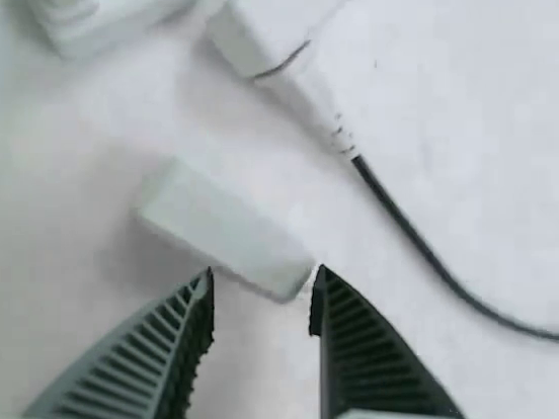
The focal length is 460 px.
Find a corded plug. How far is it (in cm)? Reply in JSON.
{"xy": [269, 29], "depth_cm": 11.8}
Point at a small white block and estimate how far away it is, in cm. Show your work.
Pixel: (220, 224)
Endpoints: (147, 183), (308, 277)
Apparent span = sqrt((308 - 147)**2 + (277 - 183)**2) = 186 px
Physical span ~ 5.6 cm
Distance from the camera = focal length * physical span / apparent span = 460 * 5.6 / 186 = 13.8 cm
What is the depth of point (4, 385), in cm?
13.3
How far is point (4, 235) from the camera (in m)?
0.13
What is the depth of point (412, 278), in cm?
15.3
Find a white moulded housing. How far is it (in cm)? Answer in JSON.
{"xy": [98, 0], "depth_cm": 11.1}
